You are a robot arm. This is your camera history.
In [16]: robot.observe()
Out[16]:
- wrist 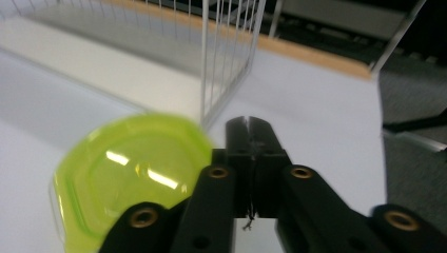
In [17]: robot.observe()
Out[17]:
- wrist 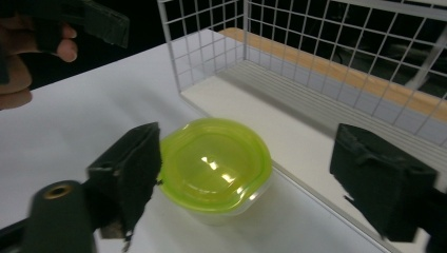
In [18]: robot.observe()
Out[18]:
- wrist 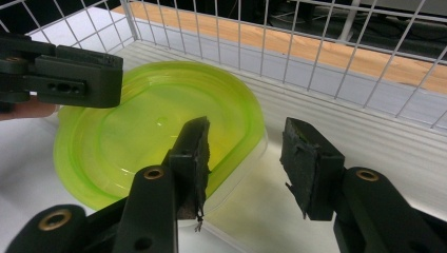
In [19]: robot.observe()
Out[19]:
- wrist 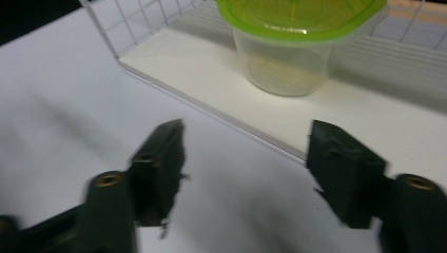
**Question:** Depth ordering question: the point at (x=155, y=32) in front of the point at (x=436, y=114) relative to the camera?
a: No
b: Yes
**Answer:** a

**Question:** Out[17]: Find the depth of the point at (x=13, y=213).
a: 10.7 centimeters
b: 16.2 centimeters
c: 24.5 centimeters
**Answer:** c

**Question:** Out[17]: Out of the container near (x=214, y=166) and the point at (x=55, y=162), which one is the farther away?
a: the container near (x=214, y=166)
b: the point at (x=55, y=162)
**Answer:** b

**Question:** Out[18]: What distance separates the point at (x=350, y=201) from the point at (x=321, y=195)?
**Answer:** 1.3 centimeters

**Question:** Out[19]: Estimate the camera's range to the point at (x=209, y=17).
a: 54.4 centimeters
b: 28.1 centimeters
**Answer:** b

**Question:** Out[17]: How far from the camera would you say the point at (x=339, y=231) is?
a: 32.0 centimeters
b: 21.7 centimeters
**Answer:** b

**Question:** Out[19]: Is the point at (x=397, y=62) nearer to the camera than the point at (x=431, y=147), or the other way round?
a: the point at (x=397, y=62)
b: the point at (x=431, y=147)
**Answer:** b

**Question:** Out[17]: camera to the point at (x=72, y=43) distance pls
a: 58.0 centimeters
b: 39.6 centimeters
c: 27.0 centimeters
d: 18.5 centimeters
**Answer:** d

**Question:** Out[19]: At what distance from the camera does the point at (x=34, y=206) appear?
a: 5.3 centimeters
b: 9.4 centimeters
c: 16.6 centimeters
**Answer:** c

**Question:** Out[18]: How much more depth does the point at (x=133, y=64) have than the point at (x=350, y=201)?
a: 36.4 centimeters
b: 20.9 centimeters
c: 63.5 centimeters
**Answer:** b

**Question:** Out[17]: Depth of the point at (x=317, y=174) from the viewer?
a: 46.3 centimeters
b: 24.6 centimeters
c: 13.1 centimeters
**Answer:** b

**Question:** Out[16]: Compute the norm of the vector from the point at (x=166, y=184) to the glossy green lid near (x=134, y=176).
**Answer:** 2.4 centimeters

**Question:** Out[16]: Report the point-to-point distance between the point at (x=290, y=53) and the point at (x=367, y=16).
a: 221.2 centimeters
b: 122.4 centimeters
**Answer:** b

